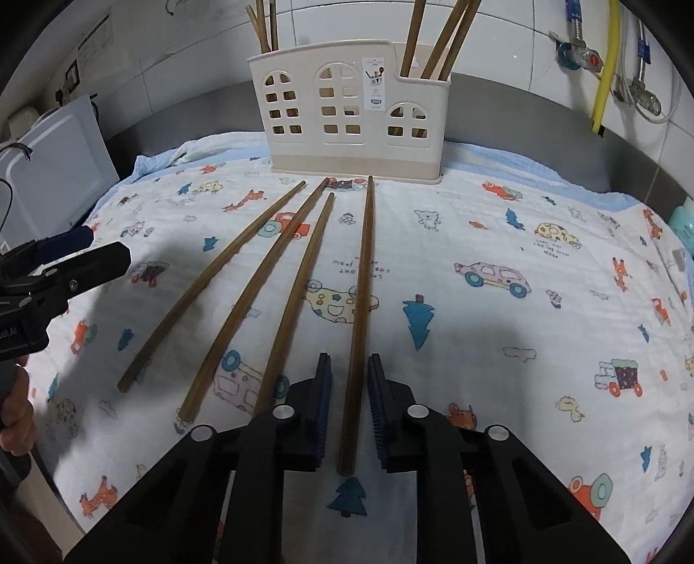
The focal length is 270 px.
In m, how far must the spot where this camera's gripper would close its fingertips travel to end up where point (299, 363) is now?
0.025

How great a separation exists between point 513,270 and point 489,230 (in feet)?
0.150

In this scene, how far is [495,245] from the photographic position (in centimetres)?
18.0

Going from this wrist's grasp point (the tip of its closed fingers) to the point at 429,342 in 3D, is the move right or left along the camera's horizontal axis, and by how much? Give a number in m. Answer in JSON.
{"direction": "right", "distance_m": 0.043}

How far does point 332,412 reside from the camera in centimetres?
11.5

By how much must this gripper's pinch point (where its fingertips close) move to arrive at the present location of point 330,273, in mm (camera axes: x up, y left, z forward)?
(51, 11, 41)

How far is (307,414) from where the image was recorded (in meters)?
0.077

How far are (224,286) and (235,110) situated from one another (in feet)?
1.072

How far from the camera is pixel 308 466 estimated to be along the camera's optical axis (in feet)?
0.206

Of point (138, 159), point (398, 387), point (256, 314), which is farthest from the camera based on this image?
point (138, 159)

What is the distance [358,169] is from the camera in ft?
0.819

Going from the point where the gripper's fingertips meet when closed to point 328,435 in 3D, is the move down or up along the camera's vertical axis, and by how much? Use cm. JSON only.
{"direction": "down", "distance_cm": 2.6}

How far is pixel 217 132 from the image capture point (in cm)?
34.7

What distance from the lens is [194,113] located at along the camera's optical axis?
0.318 m

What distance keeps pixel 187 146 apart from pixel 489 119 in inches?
18.60

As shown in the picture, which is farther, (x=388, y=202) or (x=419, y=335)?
(x=388, y=202)

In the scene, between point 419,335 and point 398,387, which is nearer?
point 398,387

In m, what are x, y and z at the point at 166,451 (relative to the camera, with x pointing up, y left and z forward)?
(-0.083, 0.096, 0.099)

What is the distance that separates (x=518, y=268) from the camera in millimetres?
164

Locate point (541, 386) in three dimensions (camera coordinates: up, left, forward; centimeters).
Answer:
(-5.0, -10.6, 11.0)

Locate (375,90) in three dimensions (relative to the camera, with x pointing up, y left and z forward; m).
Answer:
(0.176, -0.025, 0.179)

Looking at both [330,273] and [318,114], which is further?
[318,114]

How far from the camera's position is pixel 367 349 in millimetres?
134

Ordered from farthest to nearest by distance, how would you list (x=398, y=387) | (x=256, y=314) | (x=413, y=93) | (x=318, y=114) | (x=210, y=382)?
1. (x=318, y=114)
2. (x=413, y=93)
3. (x=256, y=314)
4. (x=210, y=382)
5. (x=398, y=387)

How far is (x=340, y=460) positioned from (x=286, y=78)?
294 mm

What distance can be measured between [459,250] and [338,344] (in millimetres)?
111

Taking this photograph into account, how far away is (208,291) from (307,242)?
0.080 m
